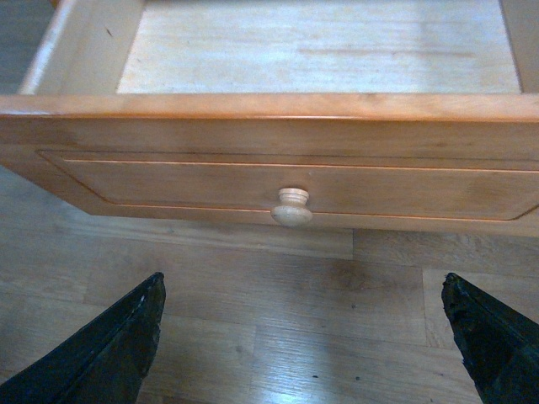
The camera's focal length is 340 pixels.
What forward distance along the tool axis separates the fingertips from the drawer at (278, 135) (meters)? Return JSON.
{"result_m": 0.071}
